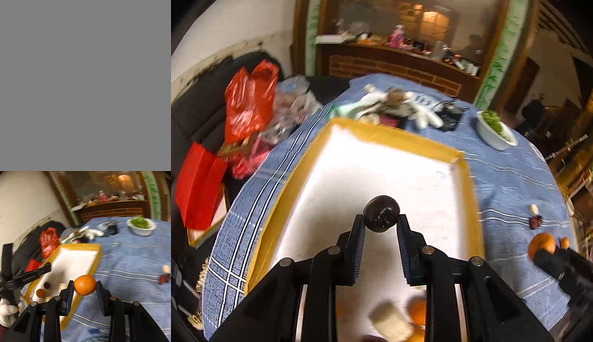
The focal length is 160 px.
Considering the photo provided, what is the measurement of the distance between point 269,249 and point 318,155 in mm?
148

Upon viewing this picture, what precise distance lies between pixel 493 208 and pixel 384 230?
22.1cm

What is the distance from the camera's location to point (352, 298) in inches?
5.20

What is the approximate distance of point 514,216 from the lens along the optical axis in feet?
0.77

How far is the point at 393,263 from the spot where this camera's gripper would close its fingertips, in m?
0.07

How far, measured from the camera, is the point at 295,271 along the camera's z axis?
0.211 feet

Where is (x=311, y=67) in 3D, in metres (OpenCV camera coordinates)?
(-0.634, -1.002, 1.137)

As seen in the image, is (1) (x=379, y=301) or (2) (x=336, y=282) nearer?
(2) (x=336, y=282)

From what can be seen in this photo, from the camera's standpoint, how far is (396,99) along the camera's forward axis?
0.821 ft

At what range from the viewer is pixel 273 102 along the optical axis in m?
0.53

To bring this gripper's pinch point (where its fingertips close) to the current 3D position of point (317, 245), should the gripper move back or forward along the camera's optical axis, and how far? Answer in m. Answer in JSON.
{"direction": "forward", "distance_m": 0.030}

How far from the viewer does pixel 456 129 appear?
1.227 feet

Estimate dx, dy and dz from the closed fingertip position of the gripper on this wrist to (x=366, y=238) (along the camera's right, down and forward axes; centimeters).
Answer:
(-1.7, 3.6, 4.8)

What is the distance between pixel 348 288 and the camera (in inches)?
5.43

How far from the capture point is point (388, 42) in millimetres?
851

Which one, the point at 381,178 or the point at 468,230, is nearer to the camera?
the point at 468,230

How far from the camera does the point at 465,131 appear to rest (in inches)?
15.10

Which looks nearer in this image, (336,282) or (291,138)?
(336,282)

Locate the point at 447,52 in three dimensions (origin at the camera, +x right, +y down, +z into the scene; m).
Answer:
(0.478, -0.899, 0.845)

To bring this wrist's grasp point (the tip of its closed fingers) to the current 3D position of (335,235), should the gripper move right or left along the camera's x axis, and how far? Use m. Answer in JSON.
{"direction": "left", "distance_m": 0.052}

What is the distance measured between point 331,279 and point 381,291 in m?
0.11

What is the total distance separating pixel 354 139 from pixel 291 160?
10.8cm

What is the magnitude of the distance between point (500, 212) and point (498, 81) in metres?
1.29

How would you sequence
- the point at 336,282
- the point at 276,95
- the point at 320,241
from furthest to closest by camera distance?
1. the point at 276,95
2. the point at 320,241
3. the point at 336,282

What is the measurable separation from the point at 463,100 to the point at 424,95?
75.2 cm

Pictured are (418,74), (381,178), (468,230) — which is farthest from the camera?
(418,74)

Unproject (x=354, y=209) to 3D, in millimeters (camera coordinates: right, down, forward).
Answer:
(-33, 41, 198)
